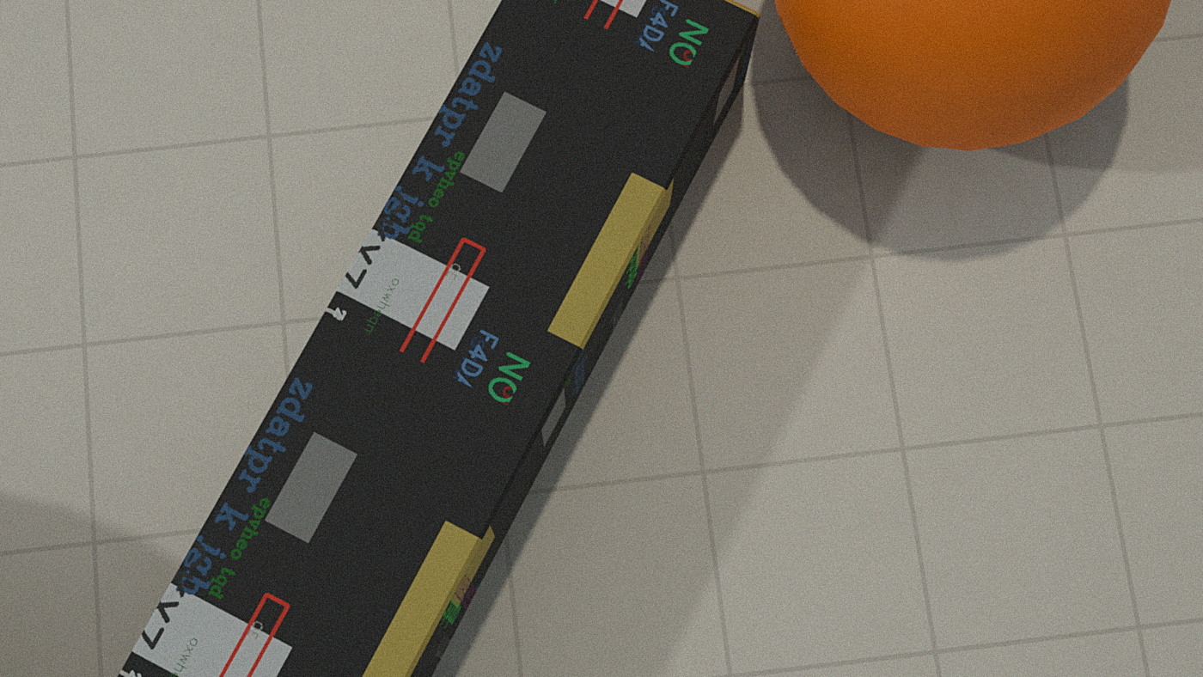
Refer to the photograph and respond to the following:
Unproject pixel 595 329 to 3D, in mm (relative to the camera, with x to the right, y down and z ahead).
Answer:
(-1, -2, 334)

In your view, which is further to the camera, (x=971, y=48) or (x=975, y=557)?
(x=975, y=557)

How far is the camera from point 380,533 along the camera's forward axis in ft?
1.051

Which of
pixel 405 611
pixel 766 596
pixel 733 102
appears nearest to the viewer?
pixel 405 611

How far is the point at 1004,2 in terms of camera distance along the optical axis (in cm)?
31.3

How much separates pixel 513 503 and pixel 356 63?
0.107 metres

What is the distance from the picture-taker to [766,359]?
36.7 centimetres

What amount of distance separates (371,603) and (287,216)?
0.097 m

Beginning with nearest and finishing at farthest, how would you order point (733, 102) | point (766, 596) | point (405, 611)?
point (405, 611), point (766, 596), point (733, 102)

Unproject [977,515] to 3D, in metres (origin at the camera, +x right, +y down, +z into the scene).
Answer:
(0.078, 0.037, 0.359)

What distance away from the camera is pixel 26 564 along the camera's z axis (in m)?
0.355

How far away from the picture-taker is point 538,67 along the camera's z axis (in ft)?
1.122

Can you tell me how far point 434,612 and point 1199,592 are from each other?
0.517 ft

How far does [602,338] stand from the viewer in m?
0.354

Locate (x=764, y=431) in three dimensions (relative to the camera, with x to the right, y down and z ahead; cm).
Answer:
(3.4, 1.9, 36.3)

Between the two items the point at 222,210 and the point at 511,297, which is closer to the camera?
the point at 511,297

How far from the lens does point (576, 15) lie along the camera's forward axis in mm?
345

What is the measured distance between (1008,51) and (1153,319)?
0.271ft

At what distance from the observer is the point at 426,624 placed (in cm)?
31.7

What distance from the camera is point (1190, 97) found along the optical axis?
381mm

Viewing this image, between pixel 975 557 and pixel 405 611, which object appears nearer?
pixel 405 611

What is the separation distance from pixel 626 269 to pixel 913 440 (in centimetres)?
7.4
